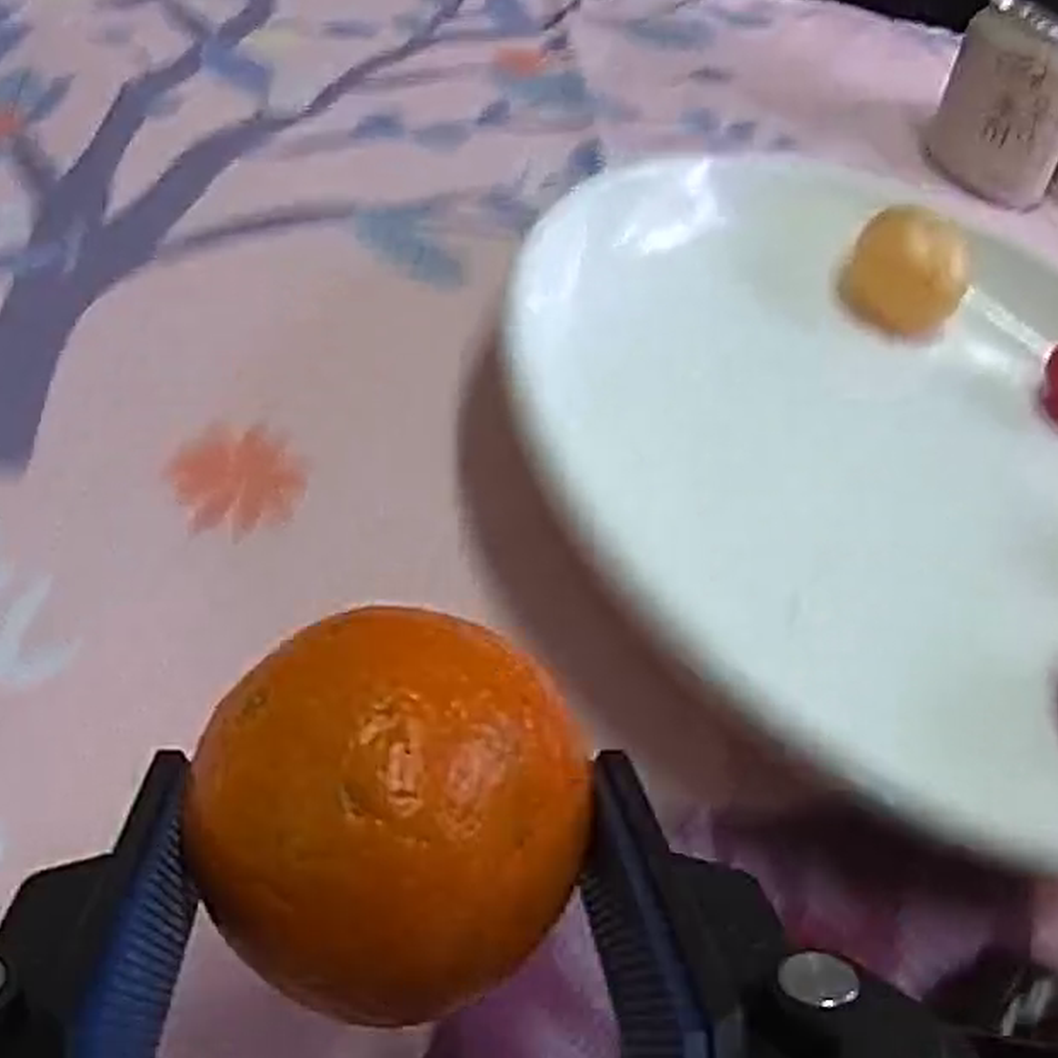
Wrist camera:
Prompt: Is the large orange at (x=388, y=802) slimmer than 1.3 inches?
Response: nope

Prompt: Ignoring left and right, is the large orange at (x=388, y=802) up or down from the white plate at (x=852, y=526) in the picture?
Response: down

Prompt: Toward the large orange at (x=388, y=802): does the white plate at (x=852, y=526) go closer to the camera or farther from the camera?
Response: closer

